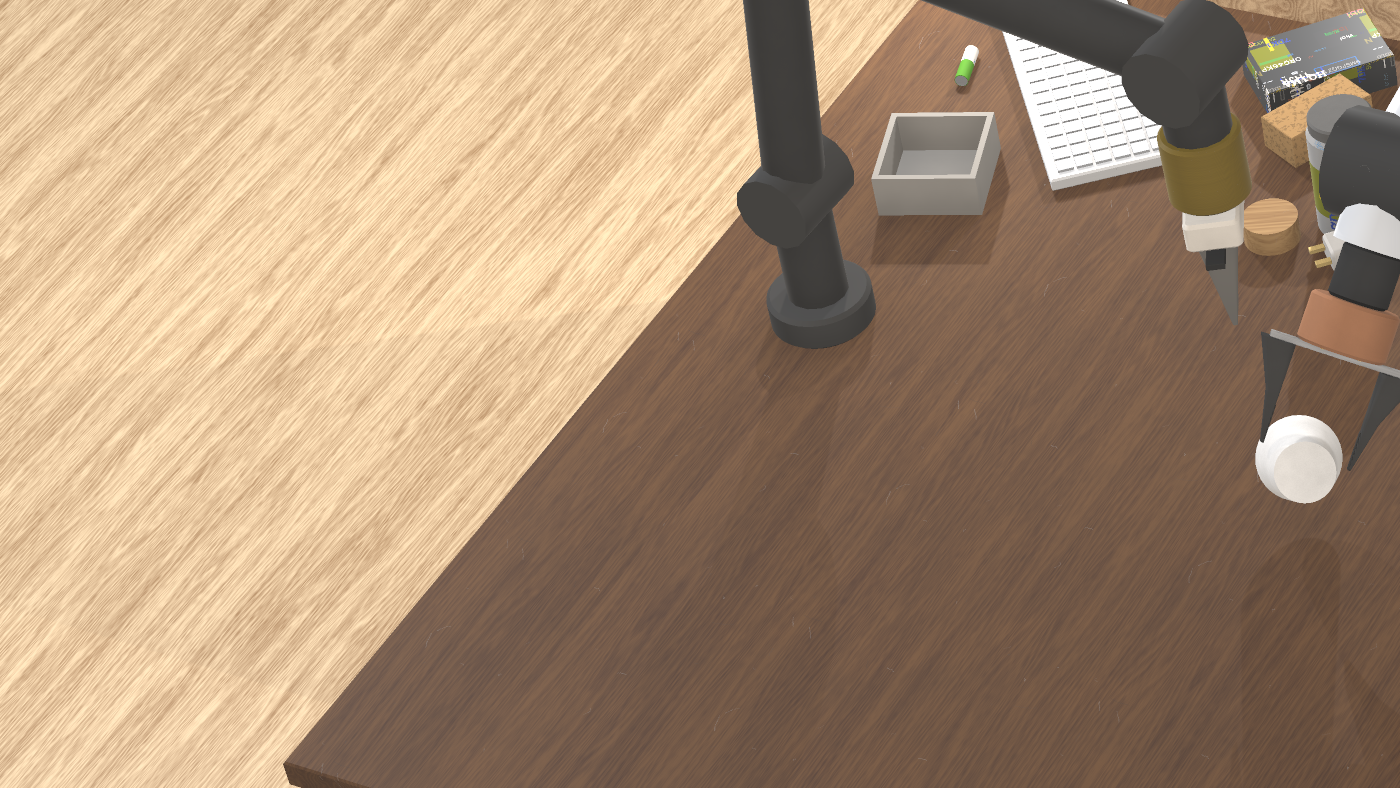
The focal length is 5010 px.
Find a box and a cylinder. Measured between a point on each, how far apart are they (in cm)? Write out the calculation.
Box: at (1319, 59), depth ≈ 493.0 cm
Cylinder: at (1271, 227), depth ≈ 476.4 cm
Offset across the image ≈ 18.3 cm
Depth offset = 493.0 − 476.4 = 16.6 cm
Distance = √(offset across the image² + depth offset²) = √(18.3² + 16.6²) = 24.7 cm
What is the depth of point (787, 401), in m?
4.744
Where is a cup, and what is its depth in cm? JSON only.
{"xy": [1299, 459], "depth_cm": 437.4}
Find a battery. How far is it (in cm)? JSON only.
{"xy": [966, 65], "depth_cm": 507.1}
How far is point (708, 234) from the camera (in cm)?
600.4
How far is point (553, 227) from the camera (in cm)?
607.1
